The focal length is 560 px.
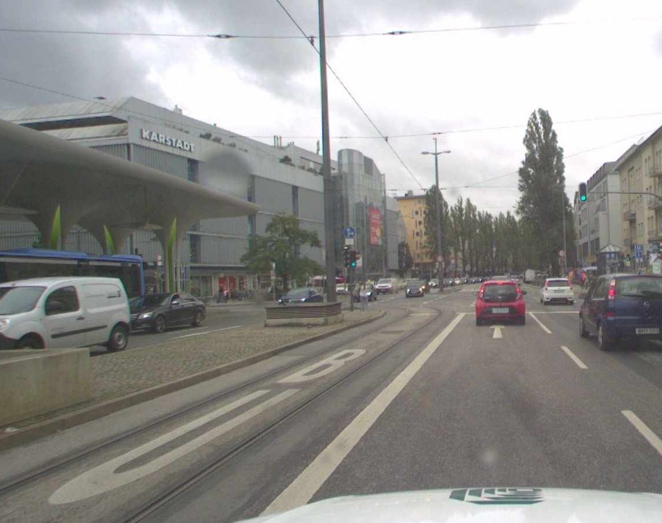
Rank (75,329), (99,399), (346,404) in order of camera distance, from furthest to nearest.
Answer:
1. (75,329)
2. (99,399)
3. (346,404)

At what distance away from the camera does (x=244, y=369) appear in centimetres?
1070

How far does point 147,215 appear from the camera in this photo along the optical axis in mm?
36645

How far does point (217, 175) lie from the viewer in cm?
8212

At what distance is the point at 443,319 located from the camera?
67.1 feet

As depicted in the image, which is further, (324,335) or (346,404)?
(324,335)

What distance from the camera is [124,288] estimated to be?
15.8 metres

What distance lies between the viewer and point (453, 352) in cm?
1123

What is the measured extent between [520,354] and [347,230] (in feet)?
65.2

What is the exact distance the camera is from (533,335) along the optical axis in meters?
14.1

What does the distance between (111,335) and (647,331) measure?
39.5ft

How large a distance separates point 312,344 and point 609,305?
714cm

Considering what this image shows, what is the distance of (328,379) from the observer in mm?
8973

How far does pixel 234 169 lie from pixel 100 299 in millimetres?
71807

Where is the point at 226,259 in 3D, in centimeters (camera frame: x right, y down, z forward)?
(-1268, -13, 8265)

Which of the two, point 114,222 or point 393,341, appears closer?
point 393,341

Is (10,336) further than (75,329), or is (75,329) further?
(75,329)

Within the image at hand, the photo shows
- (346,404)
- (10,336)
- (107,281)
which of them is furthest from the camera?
(107,281)

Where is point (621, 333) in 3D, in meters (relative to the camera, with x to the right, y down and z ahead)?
(5.49, 1.37, 9.68)

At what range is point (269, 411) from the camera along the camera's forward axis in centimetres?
701

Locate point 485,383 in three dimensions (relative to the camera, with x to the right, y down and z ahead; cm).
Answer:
(219, 172, 768)

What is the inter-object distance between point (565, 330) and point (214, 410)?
10539mm

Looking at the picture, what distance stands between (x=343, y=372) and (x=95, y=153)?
684 inches
